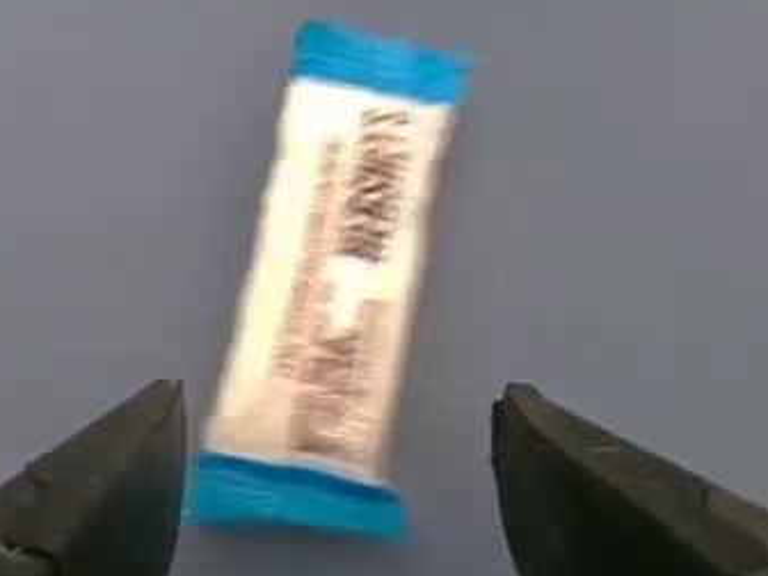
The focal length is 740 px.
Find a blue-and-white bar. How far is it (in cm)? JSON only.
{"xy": [339, 280], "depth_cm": 12.7}
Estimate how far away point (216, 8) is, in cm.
16.3
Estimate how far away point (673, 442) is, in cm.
13.1
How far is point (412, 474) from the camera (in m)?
0.128
